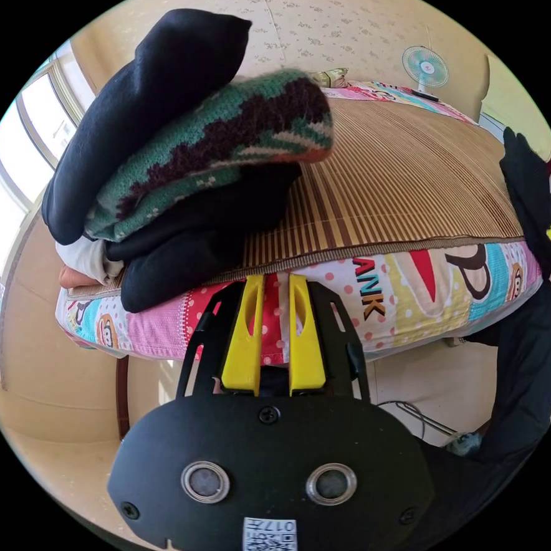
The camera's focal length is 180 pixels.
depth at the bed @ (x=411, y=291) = 19 cm
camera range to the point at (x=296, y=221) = 26 cm
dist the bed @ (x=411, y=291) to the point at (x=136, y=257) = 46 cm
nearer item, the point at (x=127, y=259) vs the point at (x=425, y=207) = the point at (x=425, y=207)
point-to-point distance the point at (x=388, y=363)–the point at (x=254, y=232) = 98 cm
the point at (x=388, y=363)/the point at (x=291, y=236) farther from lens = the point at (x=388, y=363)
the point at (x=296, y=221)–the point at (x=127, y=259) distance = 35 cm
